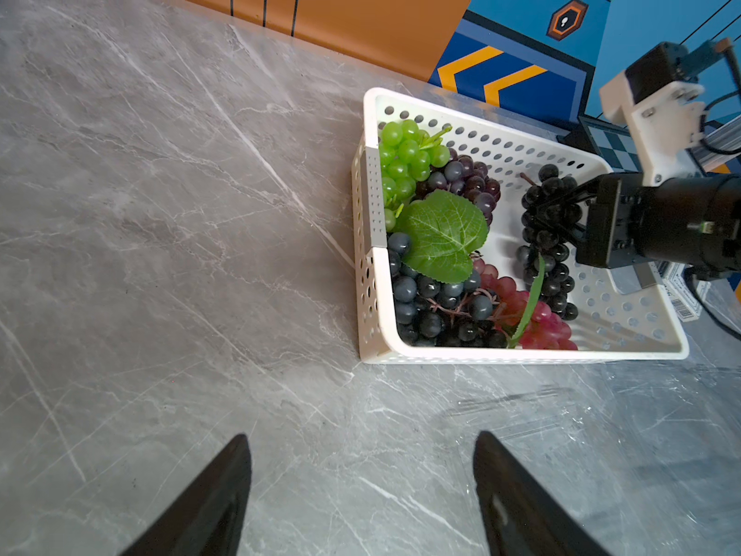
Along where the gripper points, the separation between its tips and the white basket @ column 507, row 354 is 96 mm.
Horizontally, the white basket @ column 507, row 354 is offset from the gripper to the right.
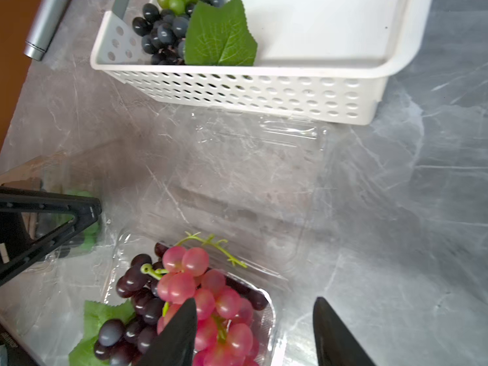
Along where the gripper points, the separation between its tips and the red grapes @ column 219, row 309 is 42 mm.
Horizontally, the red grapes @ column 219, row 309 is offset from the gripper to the left.
